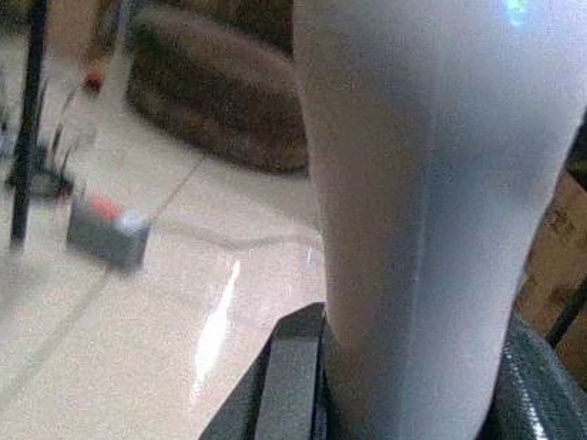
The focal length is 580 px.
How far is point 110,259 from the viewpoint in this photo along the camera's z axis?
1224 mm

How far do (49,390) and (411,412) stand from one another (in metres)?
0.969

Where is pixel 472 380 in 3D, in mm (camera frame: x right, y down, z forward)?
(19, 18, 61)

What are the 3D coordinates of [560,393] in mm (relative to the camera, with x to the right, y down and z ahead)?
(31, 20, 63)

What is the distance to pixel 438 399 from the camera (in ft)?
0.198

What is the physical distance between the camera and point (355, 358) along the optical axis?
0.207ft

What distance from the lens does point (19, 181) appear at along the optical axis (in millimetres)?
1126

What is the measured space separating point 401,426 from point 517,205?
2.7 centimetres

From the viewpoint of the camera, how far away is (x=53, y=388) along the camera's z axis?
921mm

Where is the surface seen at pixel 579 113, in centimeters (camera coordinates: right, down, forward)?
(3.1, -1.1, 6.0)

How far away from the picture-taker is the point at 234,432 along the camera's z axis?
0.065 m

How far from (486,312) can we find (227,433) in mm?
32

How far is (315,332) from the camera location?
2.90 inches

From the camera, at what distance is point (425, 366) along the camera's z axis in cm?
5.9

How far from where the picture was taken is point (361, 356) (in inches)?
2.46
